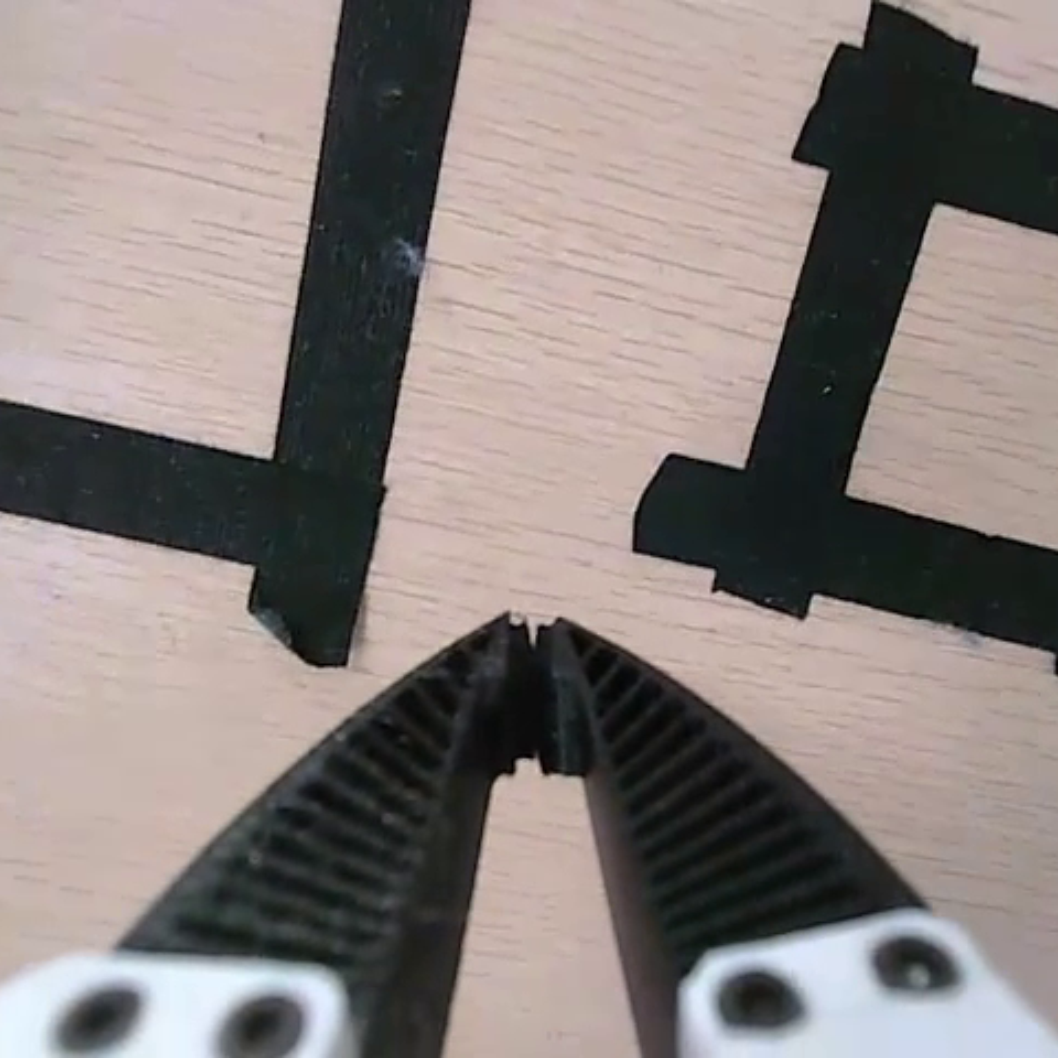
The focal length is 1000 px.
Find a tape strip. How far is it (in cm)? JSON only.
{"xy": [907, 133], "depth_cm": 16.5}
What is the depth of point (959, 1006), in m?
0.074
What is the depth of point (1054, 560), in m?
0.185
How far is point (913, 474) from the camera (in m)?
0.179
